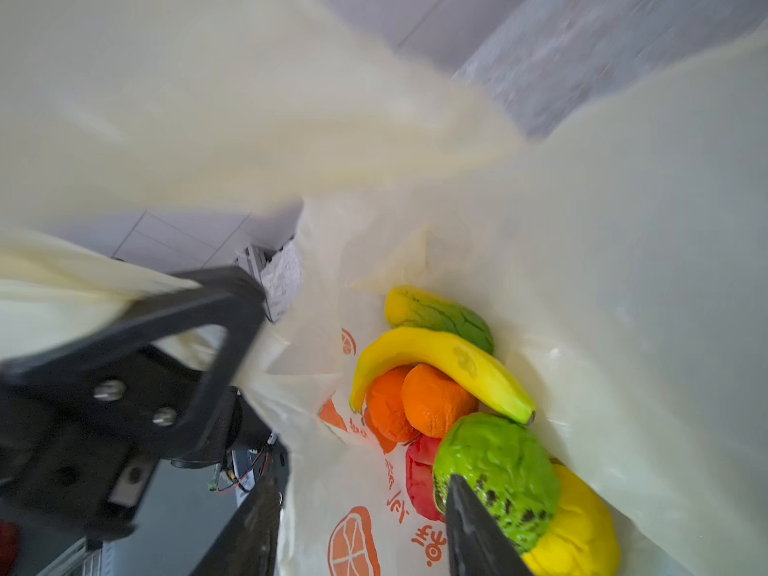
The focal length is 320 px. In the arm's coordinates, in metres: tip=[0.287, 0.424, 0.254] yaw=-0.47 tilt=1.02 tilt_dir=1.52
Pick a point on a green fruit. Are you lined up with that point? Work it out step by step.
Green fruit: pixel (491, 450)
Where the gripper would land if it went straight down: (513, 467)
Error right in the image ≈ 0.012 m (measured parallel to the ground, though from here the point appears left of the landing spot)
Error up in the image ≈ 0.009 m
Image right, in the arm's axes = (cos(yaw), sin(yaw)) = (cos(-0.47), sin(-0.47)) = (0.892, -0.453)
Image up, in the arm's axes = (-sin(yaw), cos(yaw)) = (0.453, 0.892)
Move = error right × image right + error up × image up = 0.012 × (0.892, -0.453) + 0.009 × (0.453, 0.892) = (0.015, 0.003) m
Goal = tip + move = (0.287, 0.424) + (0.015, 0.003) = (0.302, 0.427) m
Distance to move = √(0.015² + 0.003²) = 0.015 m
Lined up (within 0.02 m)? 0.015 < 0.02, so yes
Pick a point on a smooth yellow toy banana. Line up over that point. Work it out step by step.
Smooth yellow toy banana: pixel (443, 351)
Where the gripper would land if it went straight down: (513, 467)
Error right in the image ≈ -0.013 m
Error up in the image ≈ 0.068 m
Image right, in the arm's axes = (cos(yaw), sin(yaw)) = (cos(-0.47), sin(-0.47)) = (0.892, -0.453)
Image up, in the arm's axes = (-sin(yaw), cos(yaw)) = (0.453, 0.892)
Move = error right × image right + error up × image up = -0.013 × (0.892, -0.453) + 0.068 × (0.453, 0.892) = (0.019, 0.067) m
Goal = tip + move = (0.287, 0.424) + (0.019, 0.067) = (0.306, 0.491) m
Distance to move = √(0.019² + 0.067²) = 0.070 m
Already lined up (within 0.02 m)? 0.070 ≥ 0.02, so no
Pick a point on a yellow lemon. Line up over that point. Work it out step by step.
Yellow lemon: pixel (578, 548)
Where the gripper would land if it went straight down: (513, 467)
Error right in the image ≈ 0.041 m
Error up in the image ≈ -0.036 m
Image right, in the arm's axes = (cos(yaw), sin(yaw)) = (cos(-0.47), sin(-0.47)) = (0.892, -0.453)
Image up, in the arm's axes = (-sin(yaw), cos(yaw)) = (0.453, 0.892)
Move = error right × image right + error up × image up = 0.041 × (0.892, -0.453) + (-0.036) × (0.453, 0.892) = (0.020, -0.051) m
Goal = tip + move = (0.287, 0.424) + (0.020, -0.051) = (0.307, 0.373) m
Distance to move = √(0.020² + (-0.051)²) = 0.055 m
Already lined up (within 0.02 m)? 0.055 ≥ 0.02, so no
